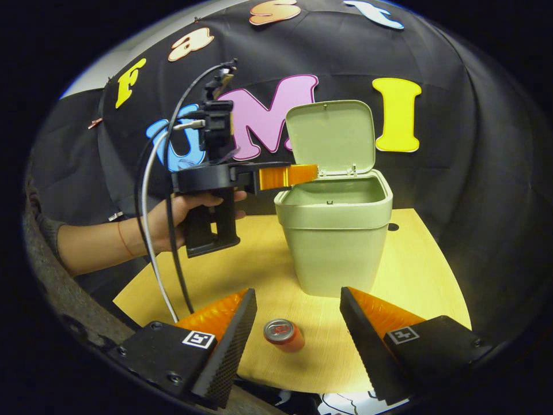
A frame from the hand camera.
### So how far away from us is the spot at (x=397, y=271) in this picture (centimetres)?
36.4

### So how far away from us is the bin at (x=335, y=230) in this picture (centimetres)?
26.5

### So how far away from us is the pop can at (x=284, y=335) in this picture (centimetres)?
21.5

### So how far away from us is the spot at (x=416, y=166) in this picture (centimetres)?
47.2

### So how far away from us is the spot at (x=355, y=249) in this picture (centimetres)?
26.7

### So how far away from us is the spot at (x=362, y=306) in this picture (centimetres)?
10.0

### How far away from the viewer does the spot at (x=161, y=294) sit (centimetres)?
45.5

